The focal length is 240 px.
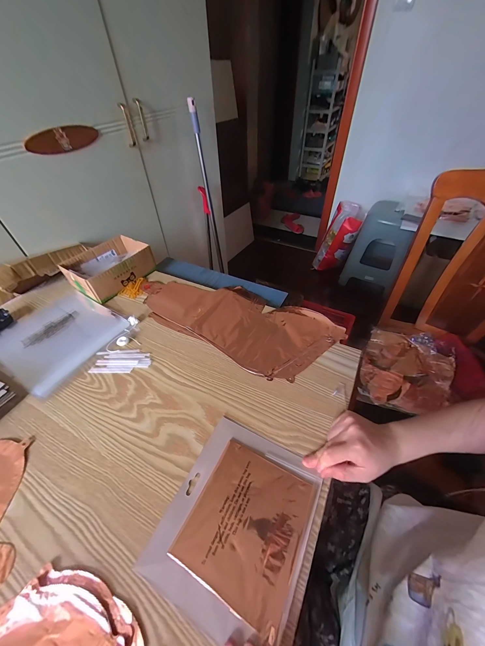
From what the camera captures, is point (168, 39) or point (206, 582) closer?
point (206, 582)

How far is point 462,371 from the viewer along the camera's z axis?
82.0 cm

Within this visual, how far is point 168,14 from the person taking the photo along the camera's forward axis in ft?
2.71

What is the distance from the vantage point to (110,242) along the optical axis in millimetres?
677

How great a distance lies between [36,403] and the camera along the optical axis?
1.385 feet

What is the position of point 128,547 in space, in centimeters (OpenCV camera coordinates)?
(-13.5, 26.7, 29.0)

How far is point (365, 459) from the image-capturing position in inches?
11.98

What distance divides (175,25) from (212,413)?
4.189 ft

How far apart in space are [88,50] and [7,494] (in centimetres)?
101.5

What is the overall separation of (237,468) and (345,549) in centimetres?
23.5

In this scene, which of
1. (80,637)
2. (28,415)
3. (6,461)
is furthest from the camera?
(28,415)

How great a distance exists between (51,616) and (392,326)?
1.04 m

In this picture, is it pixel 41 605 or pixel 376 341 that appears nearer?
pixel 41 605

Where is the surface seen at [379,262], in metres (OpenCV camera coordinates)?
(1.095, -0.487, 1.961)

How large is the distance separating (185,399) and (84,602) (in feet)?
0.79

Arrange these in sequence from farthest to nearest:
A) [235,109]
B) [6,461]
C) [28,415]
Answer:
[235,109], [28,415], [6,461]

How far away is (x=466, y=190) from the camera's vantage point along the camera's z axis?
2.177ft

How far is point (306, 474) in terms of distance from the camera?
13.08 inches

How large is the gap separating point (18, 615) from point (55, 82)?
1118 millimetres

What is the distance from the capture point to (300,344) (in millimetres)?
488

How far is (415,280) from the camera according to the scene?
5.678ft

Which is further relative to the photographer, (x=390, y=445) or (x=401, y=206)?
(x=401, y=206)

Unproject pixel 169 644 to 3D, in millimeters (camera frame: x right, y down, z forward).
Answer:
(-72, 315, 240)
